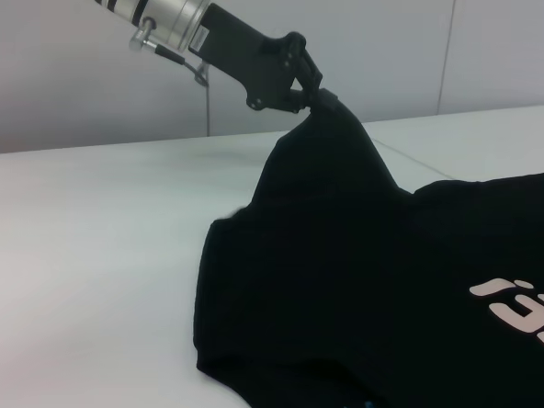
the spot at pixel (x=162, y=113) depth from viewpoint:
75.1 cm
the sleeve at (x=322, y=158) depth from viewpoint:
54.3 cm
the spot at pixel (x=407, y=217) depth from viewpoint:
50.8 cm
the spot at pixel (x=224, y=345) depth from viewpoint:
33.6 cm
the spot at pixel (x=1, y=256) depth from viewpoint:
43.8 cm
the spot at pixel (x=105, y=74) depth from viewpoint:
70.6 cm
